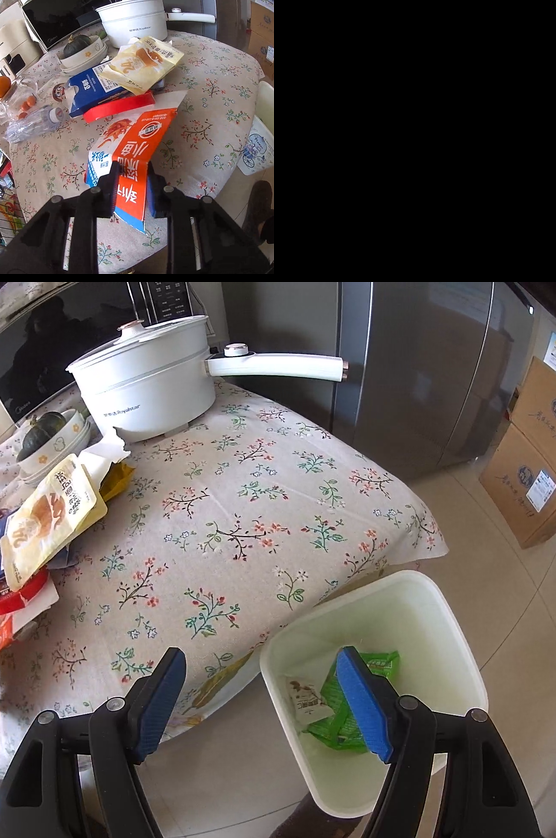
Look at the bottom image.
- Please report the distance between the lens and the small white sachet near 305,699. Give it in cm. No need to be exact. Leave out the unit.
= 42
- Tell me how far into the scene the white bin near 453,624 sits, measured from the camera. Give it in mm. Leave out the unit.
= 250
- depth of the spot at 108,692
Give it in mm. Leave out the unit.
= 171
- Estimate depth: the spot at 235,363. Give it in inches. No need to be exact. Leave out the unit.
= 12
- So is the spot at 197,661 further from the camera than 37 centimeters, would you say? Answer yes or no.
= No
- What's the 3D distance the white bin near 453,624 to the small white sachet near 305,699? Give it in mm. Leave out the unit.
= 287
